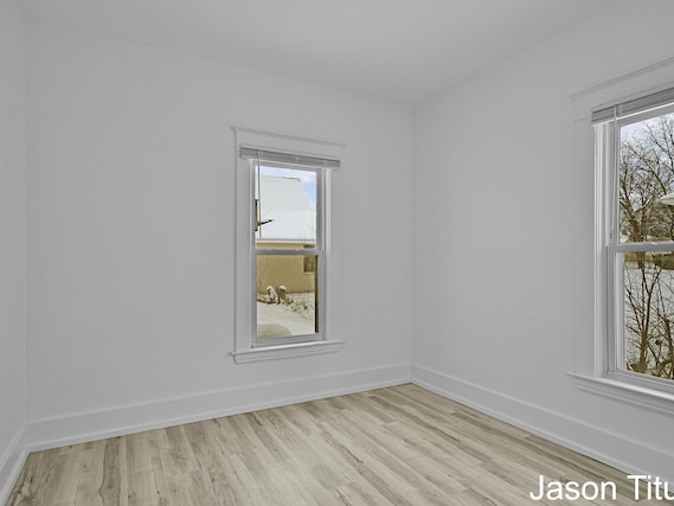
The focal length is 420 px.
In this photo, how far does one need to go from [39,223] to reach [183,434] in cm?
170

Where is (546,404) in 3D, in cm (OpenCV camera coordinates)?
(144, 104, 296)

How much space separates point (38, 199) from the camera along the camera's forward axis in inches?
106

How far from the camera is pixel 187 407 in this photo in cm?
312

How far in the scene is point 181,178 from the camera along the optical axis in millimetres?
3135

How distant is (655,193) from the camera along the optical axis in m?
2.52

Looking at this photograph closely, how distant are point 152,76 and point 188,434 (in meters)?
2.57

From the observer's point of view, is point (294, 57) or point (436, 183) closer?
point (294, 57)

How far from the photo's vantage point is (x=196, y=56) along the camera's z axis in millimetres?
3188

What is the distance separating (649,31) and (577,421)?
2.34 metres

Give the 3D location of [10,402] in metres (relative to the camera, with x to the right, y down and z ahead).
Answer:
(-1.84, 0.84, 2.33)

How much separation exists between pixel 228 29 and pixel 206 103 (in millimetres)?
599

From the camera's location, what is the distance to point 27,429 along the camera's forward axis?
262 centimetres

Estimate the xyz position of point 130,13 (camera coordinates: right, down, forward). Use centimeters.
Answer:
(-130, -151, 263)

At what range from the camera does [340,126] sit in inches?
152

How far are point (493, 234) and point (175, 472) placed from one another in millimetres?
2782

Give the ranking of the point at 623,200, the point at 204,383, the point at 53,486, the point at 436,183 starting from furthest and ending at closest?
the point at 436,183 > the point at 204,383 > the point at 623,200 > the point at 53,486

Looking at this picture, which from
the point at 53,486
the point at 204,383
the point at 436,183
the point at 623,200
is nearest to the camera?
the point at 53,486

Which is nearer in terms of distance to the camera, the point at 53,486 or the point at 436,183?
the point at 53,486

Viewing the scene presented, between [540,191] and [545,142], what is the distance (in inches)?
13.2

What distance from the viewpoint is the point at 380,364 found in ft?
13.3

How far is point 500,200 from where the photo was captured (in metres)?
3.35

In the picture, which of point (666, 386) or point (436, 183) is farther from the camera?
point (436, 183)
